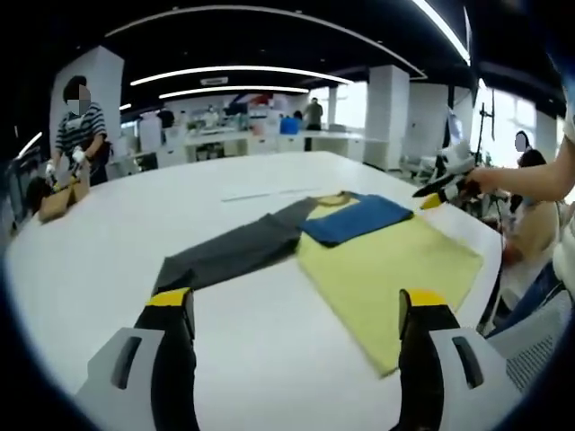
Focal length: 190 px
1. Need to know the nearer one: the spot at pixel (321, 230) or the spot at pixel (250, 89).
It's the spot at pixel (321, 230).
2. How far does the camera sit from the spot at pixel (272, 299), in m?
It's roughly 0.23 metres from the lens.
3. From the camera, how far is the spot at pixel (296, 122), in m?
About 2.56 metres.
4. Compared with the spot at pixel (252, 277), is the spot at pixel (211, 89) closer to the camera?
No.
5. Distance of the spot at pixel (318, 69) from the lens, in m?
4.42 metres or so.
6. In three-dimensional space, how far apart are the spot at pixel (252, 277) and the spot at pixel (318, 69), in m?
roughly 5.99 metres
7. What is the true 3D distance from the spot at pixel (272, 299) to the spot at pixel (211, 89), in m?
About 6.84 metres, straight-line.
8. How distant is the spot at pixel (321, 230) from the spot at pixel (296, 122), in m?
It's about 2.57 metres.
